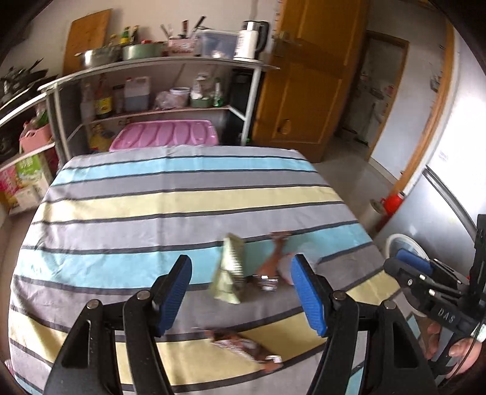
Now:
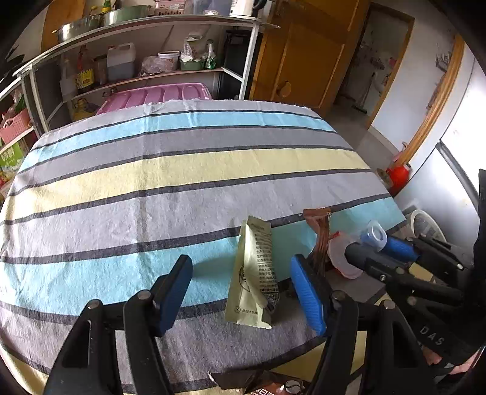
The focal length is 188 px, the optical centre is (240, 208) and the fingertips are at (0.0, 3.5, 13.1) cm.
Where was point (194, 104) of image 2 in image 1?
[200, 149]
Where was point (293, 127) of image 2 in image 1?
[276, 169]
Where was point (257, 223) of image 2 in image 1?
[235, 239]
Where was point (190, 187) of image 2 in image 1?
[193, 214]
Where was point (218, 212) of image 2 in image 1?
[211, 231]
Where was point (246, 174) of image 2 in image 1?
[233, 207]
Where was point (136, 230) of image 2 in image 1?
[158, 238]
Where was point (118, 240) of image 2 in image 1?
[145, 243]
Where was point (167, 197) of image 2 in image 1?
[178, 220]
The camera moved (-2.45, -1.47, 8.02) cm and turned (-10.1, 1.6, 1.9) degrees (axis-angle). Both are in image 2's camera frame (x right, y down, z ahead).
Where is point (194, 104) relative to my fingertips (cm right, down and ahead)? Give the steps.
Match in image 1: (200, 149)
Lens distortion: too large to triangulate
Depth ~ 26.4 cm
Right of the camera ~ -7.4 cm
Down from the camera ~ -17.1 cm
From the fingertips = (right, down, depth) - fingertips = (-7.4, -17.1, 26.4) - (0.0, 3.5, 13.1) = (-7.4, -20.6, 13.3) cm
Between the fingers? no
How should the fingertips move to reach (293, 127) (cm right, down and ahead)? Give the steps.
Match in image 1: (276, 169)
Lens distortion: too large to triangulate
Depth ~ 27.1 cm
Right of the camera ~ 8.5 cm
Down from the camera ~ -13.0 cm
From the fingertips = (right, down, depth) - fingertips = (8.5, -13.0, 27.1) - (0.0, 3.5, 13.1) = (8.5, -16.5, 14.0) cm
Between the fingers? no
